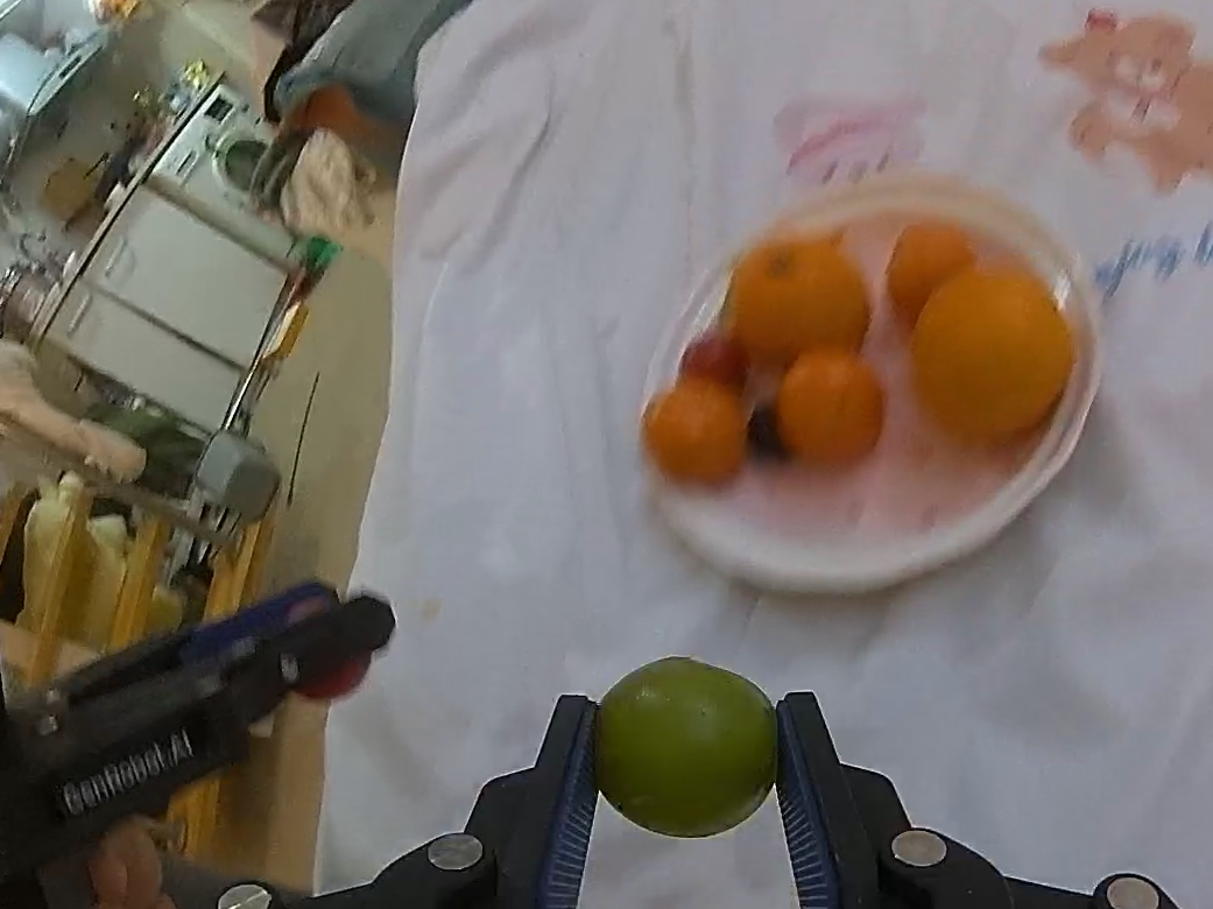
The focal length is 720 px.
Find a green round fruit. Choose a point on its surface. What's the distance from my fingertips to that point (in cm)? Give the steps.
Where the fingertips would meet: pixel (694, 732), depth ≈ 12.9 cm
Green round fruit: pixel (684, 747), depth ≈ 10.8 cm
Forward = object depth - fingertip depth = 10.8 - 12.9 = -2.1 cm
Right of the fingertips ≈ -0.2 cm
Down from the fingertips ≈ -0.4 cm
Straight-line distance = √(forward² + right² + down²) = √((-2.1)² + (-0.2)² + (-0.4)²) = 2.1 cm
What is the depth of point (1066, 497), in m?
0.217
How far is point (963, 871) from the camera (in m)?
0.070
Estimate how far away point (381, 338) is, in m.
1.698
